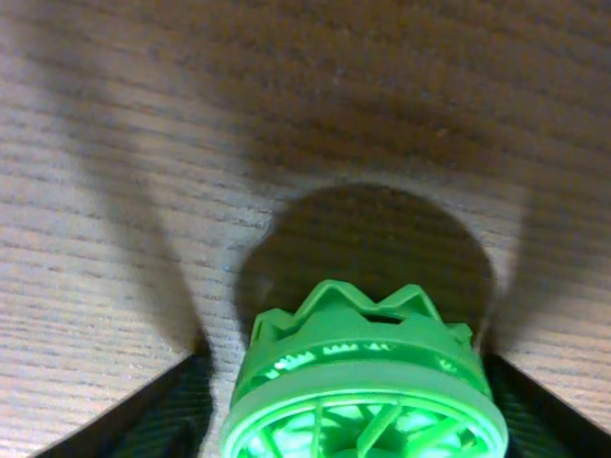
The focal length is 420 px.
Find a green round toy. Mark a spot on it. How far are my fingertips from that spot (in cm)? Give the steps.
Where the fingertips would meet: at (333, 375), depth: about 9.5 cm
Green round toy: at (362, 386), depth: about 6.3 cm
Ahead = object depth - fingertip depth = 6.3 - 9.5 = -3.2 cm
Right of the fingertips: about 0.5 cm
Down from the fingertips: about -1.0 cm
Straight-line distance = sqrt(ahead^2 + right^2 + down^2) = sqrt((-3.2)^2 + 0.5^2 + (-1.0)^2) = 3.4 cm
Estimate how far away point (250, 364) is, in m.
0.07
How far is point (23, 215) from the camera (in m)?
0.07
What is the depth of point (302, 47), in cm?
5.5
